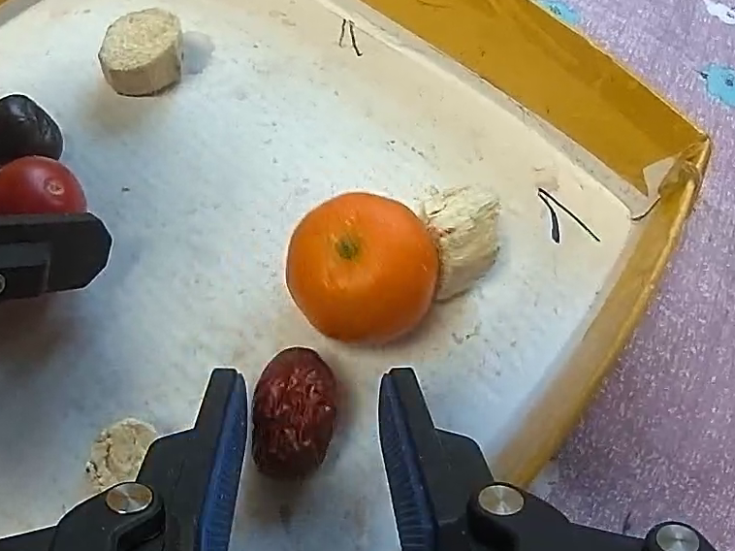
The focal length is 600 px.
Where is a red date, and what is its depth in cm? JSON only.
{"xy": [294, 410], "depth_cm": 12.2}
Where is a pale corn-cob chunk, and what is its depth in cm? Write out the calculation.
Position in the image: (462, 227)
Edge pixels: (456, 188), (474, 283)
Size in the image = sqrt((474 - 456)**2 + (283 - 188)**2) = 97 px
True size ~ 2.4 cm
Distance = focal length * true size / size in the image = 600 * 2.4 / 97 = 14.8 cm
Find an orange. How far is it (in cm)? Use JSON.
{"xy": [362, 266], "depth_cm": 12.6}
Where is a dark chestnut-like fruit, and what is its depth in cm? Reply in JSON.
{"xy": [18, 127], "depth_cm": 15.4}
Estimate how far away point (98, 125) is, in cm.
17.9
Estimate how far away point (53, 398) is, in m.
0.14
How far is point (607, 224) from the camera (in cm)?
16.5
